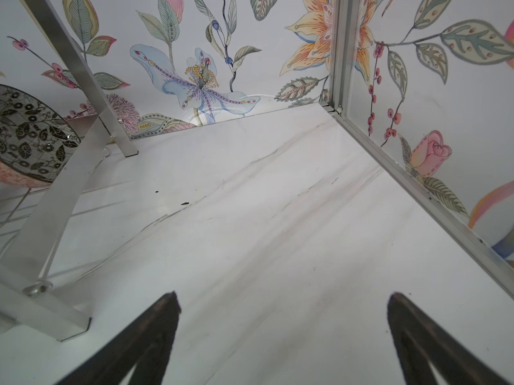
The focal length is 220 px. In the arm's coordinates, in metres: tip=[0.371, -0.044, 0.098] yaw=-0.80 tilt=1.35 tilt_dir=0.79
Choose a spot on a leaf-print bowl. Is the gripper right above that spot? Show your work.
Leaf-print bowl: pixel (30, 142)
Spot straight below the gripper: (288, 362)
Offset right in the image ≈ -0.328 m
Offset up in the image ≈ 0.209 m
Image right, in the arm's axes = (cos(yaw), sin(yaw)) = (cos(-0.80), sin(-0.80)) = (0.697, -0.717)
Image up, in the arm's axes = (-sin(yaw), cos(yaw)) = (0.717, 0.697)
Move = offset right × image right + offset up × image up = -0.328 × (0.697, -0.717) + 0.209 × (0.717, 0.697) = (-0.079, 0.381) m
Target = tip + move = (0.371, -0.044) + (-0.079, 0.381) = (0.292, 0.337) m
Length of the move = √((-0.079)² + 0.381²) = 0.389 m
Lined up (within 0.02 m)? 0.389 ≥ 0.02, so no
